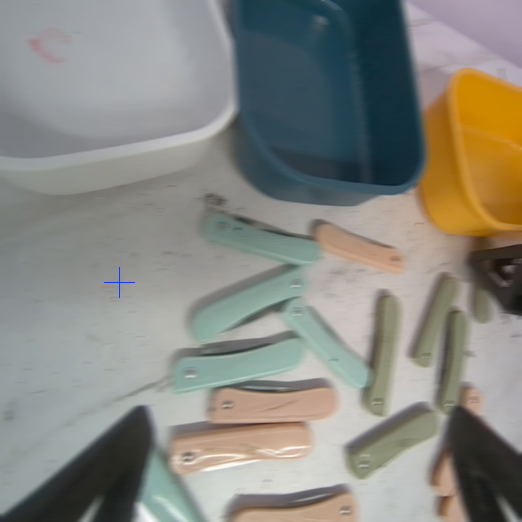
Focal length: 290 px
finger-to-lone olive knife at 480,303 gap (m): 0.317
